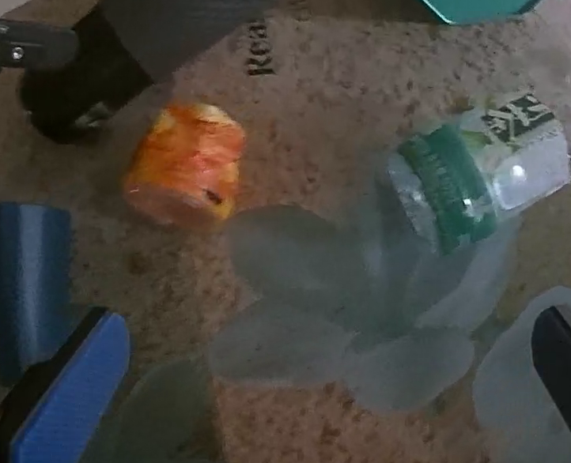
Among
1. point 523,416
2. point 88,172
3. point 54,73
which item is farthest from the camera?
point 88,172

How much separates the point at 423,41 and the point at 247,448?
277 mm

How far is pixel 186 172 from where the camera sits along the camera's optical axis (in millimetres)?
244

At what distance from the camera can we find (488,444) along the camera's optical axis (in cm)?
23.3

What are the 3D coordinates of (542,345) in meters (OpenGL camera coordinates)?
(0.061, -0.030, -0.104)

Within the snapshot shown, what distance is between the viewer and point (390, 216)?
0.896 feet

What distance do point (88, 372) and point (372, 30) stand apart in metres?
0.28

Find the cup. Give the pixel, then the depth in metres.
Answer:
(18, 279), 0.264 metres

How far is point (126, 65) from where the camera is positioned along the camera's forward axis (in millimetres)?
280

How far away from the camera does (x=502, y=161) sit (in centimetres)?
20.3

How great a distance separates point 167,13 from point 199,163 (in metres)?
0.10

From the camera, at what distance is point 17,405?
0.08 meters

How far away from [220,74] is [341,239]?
14.3 centimetres

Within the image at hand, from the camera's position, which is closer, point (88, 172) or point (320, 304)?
point (320, 304)

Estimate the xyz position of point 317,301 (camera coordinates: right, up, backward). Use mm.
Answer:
(18, -40, -274)

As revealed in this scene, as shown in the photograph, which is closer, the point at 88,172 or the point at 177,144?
the point at 177,144

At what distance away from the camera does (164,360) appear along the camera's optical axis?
0.29 m

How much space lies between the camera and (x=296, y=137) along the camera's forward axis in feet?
0.97
